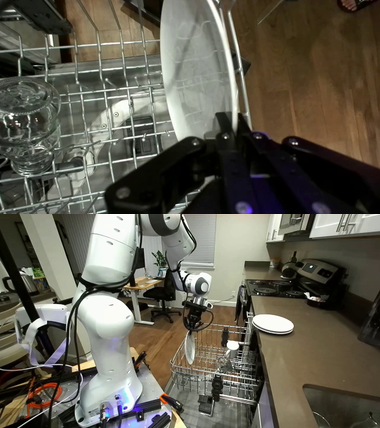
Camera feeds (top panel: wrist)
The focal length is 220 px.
[request] how about the point at (350, 113), is it farther than 60 centimeters from the camera
A: Yes B: No
[reply] A
[request] Need to know how much deeper the point at (350, 146) is than the point at (78, 142).
A: 72.1 centimeters B: 34.7 centimeters
[reply] A
[request] Measure how far the point at (350, 113) and the point at (350, 146) are from each other.
A: 9.6 centimeters B: 17.6 centimeters C: 5.3 centimeters
[reply] B
[request] What's the camera depth reading for the point at (28, 146)?
A: 7.3 centimeters B: 14.5 centimeters C: 28.5 centimeters
[reply] C
[request] At what distance from the camera does the point at (337, 44) appear?
A: 57.4 centimeters B: 114.4 centimeters C: 228.0 centimeters D: 454.7 centimeters
[reply] B
[request] If I'm looking through this camera, how far away is the point at (130, 31)?
A: 213.5 centimeters B: 101.7 centimeters
[reply] B
[request] How far off is the point at (78, 163) from whoever took this picture?
A: 39.2 centimeters B: 391.8 centimeters C: 84.4 centimeters D: 181.9 centimeters
[reply] A
